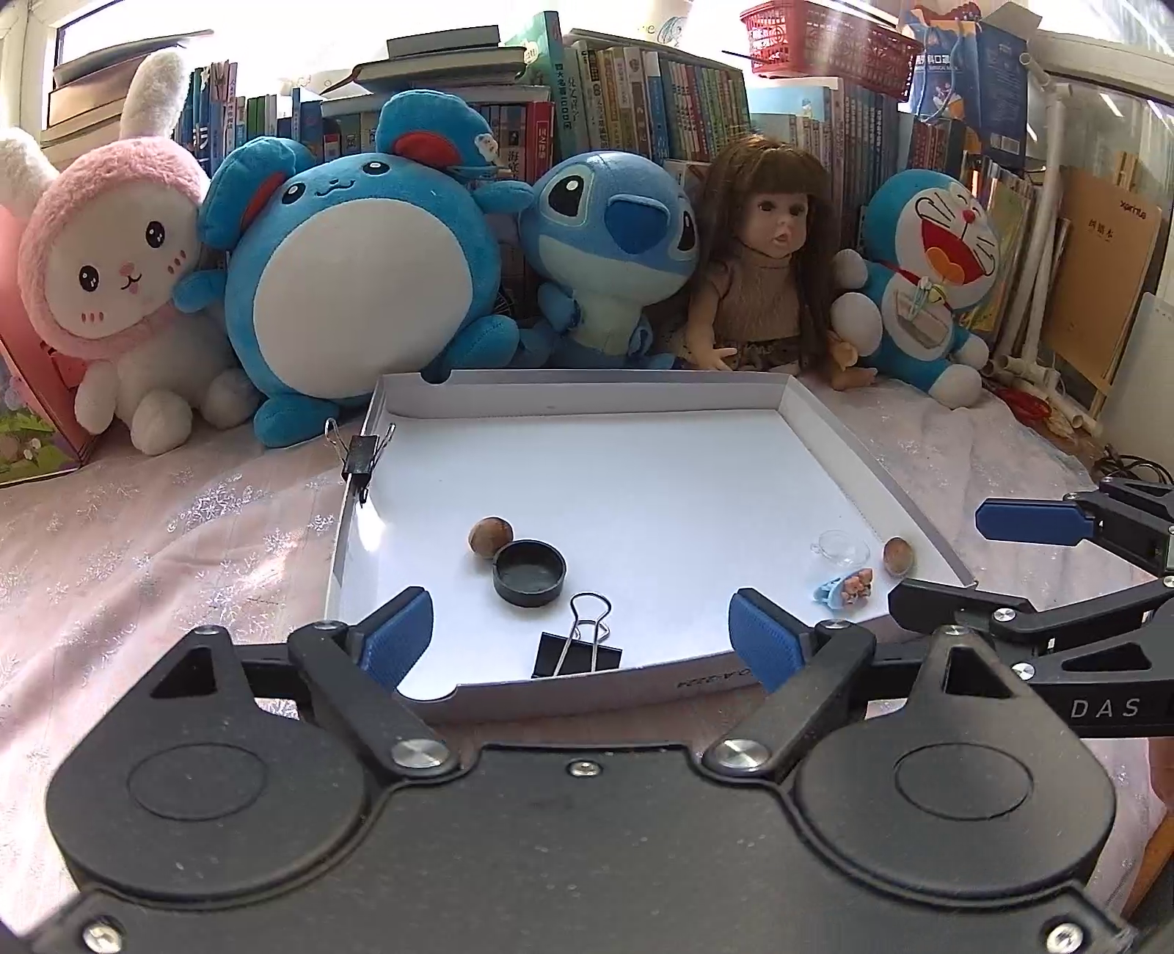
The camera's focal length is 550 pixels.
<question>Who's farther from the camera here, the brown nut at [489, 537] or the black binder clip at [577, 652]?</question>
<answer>The brown nut</answer>
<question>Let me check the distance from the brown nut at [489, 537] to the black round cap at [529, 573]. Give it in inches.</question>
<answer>~1.0 inches</answer>
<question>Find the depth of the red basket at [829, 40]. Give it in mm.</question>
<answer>~425 millimeters</answer>
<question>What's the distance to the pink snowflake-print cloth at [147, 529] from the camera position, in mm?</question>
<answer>~247 millimeters</answer>
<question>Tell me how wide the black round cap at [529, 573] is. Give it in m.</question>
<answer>~0.034 meters</answer>
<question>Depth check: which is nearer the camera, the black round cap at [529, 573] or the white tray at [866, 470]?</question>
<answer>The black round cap</answer>
